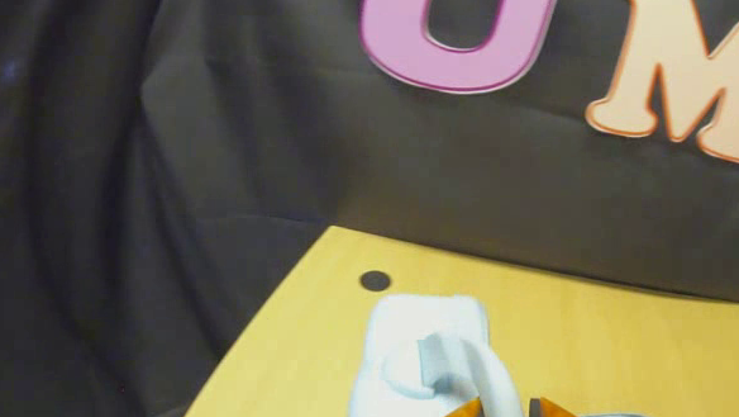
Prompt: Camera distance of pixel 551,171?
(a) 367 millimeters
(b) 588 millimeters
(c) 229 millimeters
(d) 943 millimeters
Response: b

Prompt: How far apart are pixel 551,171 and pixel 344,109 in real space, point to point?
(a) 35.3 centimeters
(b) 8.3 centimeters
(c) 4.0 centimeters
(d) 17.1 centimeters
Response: a

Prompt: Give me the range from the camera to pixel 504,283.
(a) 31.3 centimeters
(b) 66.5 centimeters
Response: b

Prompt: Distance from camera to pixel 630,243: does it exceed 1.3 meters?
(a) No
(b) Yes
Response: a

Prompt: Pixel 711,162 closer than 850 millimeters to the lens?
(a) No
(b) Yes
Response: b

